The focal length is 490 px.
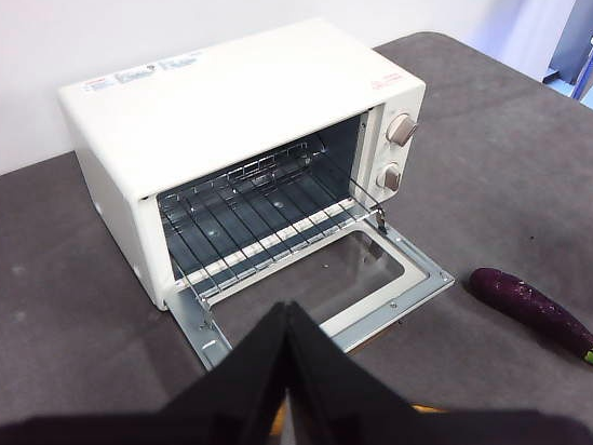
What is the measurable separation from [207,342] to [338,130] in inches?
11.97

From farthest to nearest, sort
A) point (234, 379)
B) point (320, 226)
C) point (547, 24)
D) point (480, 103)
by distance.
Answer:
1. point (547, 24)
2. point (480, 103)
3. point (320, 226)
4. point (234, 379)

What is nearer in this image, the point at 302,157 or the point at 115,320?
the point at 115,320

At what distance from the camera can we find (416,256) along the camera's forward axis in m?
0.591

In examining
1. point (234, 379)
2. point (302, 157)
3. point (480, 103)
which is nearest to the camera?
point (234, 379)

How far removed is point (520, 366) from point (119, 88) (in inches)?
21.00

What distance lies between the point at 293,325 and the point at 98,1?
70.0 cm

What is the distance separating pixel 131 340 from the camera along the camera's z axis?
1.797 ft

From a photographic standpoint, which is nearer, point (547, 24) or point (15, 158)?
point (15, 158)

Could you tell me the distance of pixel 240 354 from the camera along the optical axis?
9.8cm

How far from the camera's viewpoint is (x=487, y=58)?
41.07 inches

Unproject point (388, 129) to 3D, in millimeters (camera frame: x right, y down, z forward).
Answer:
(108, -110, 577)

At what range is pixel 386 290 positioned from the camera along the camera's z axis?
55.8 cm

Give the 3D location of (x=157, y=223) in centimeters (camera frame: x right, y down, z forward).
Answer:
(-12.9, 0.1, 45.3)

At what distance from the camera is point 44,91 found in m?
0.699

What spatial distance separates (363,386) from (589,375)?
1.868ft

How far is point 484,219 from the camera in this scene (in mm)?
707

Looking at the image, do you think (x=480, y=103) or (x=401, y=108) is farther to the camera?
(x=480, y=103)

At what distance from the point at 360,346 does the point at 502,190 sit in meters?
0.368

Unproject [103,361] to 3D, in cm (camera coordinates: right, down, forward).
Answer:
(-20.9, 15.0, 52.8)

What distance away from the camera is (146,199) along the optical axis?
1.395ft

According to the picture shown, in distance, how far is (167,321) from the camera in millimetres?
567

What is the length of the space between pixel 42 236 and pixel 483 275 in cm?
56.6
